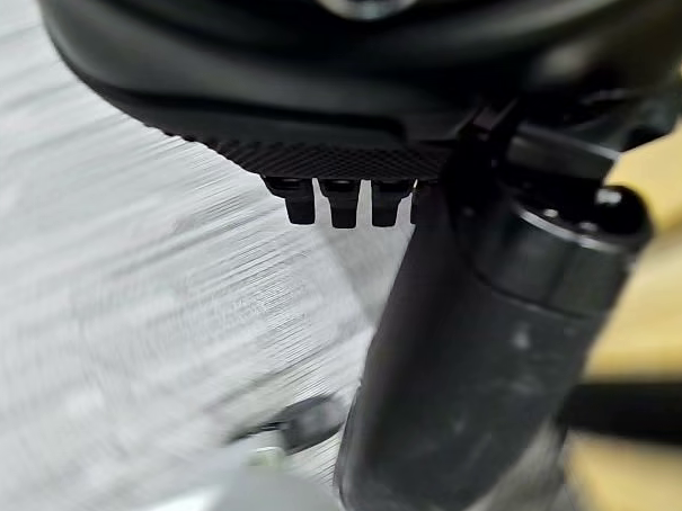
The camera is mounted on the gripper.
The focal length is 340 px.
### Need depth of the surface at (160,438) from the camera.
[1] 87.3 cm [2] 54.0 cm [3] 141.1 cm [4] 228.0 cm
2

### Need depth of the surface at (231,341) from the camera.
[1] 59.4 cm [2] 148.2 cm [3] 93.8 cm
1

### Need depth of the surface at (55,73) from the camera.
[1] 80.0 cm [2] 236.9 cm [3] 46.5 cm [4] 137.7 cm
1

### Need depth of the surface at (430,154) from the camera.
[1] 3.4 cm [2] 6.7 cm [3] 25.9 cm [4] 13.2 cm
2

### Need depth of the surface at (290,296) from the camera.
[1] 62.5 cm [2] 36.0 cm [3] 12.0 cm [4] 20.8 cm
1

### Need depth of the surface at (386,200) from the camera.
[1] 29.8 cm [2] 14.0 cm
2

